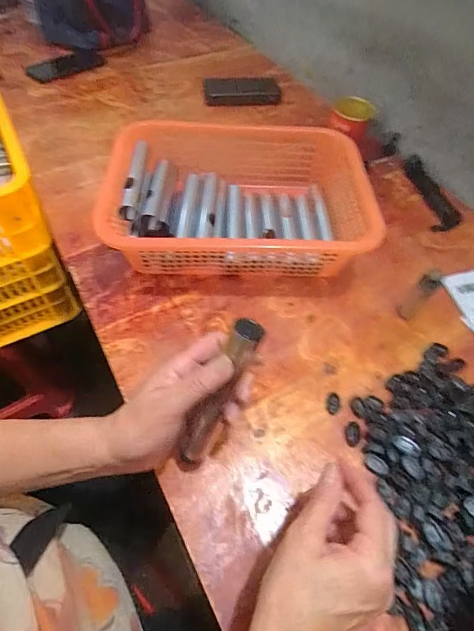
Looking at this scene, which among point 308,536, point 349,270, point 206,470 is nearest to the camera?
point 308,536

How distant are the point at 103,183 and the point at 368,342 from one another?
45.0cm

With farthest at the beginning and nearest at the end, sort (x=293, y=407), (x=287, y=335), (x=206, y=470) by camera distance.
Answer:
(x=287, y=335) → (x=293, y=407) → (x=206, y=470)

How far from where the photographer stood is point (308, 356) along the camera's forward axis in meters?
0.442

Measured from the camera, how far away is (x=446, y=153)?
0.594 metres

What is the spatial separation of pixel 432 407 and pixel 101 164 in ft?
1.972

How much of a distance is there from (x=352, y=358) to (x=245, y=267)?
170 mm

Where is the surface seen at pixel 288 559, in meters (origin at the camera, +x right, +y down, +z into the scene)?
(0.033, 0.158, 0.253)

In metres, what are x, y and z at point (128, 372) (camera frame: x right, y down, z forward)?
(-0.119, 0.062, 0.417)

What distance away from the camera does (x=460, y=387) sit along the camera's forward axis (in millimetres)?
424

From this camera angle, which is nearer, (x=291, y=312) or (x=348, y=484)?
(x=348, y=484)

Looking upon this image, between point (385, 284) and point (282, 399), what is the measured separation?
220 mm

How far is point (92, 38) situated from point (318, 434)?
39.02 inches

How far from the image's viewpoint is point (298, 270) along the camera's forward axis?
49.1 centimetres

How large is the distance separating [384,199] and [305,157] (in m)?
0.148

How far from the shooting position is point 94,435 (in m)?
0.293

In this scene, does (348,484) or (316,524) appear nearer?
(316,524)

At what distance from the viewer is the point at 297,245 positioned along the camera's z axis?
0.426 meters

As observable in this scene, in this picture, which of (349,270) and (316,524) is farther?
(349,270)

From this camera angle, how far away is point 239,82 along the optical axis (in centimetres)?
73.3

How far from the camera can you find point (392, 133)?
2.120 feet

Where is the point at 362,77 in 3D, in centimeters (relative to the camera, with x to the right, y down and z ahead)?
(23.8, -45.3, 70.3)

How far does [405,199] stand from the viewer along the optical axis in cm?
61.0
